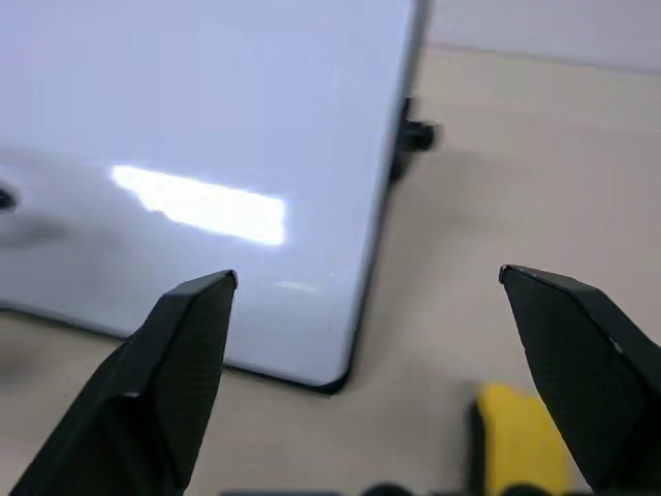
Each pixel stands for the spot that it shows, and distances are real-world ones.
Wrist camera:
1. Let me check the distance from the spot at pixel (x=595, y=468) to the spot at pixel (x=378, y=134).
0.152 m
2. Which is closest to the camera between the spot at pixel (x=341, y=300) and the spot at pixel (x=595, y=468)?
the spot at pixel (x=595, y=468)
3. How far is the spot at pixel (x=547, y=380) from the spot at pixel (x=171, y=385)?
0.074 m
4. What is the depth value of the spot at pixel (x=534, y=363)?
0.090 m
